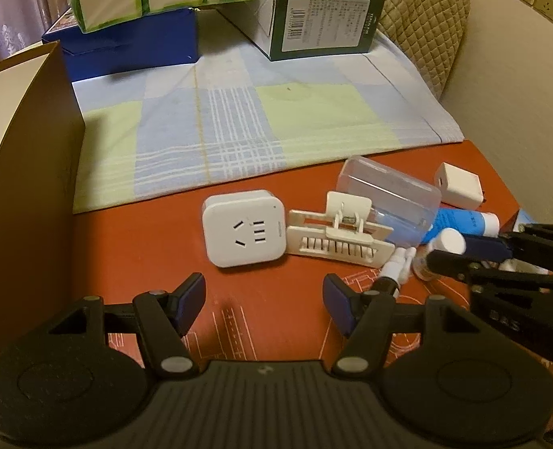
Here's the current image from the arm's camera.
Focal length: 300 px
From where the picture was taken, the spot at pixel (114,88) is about 12.9 inches away.
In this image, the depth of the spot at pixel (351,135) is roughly 12.7 inches.
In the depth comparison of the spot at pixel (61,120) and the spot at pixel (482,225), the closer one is the spot at pixel (61,120).
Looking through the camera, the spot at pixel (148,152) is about 10.9 inches away.
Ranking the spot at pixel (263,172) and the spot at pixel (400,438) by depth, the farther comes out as the spot at pixel (263,172).
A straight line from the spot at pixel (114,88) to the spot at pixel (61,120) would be 5.7 inches long.
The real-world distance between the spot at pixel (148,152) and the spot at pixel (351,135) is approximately 8.7 inches.
